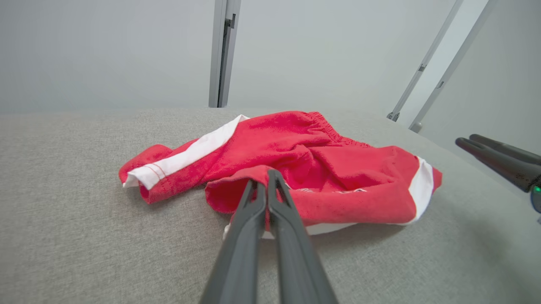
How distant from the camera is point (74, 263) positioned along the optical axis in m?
0.123

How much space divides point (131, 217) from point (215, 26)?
552mm

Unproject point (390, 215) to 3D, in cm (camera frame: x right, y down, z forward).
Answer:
(10.5, 4.7, 18.1)

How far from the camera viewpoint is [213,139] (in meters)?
0.211

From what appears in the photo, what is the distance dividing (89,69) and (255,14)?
43.3 cm

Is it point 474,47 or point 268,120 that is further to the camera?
point 474,47

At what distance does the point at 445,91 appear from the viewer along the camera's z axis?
3.039 feet

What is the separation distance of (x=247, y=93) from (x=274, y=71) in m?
0.115

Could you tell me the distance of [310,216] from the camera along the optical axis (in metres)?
0.143

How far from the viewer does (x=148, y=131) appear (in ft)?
0.840

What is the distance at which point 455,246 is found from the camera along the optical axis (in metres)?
0.220

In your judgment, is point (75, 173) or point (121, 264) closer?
point (121, 264)

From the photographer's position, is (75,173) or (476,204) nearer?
(75,173)

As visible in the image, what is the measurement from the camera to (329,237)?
18.4 centimetres

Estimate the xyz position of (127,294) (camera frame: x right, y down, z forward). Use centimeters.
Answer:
(-8.4, 7.8, 11.8)

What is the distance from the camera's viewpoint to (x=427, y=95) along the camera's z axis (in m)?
1.001

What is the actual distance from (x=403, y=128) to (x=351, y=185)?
0.431 m
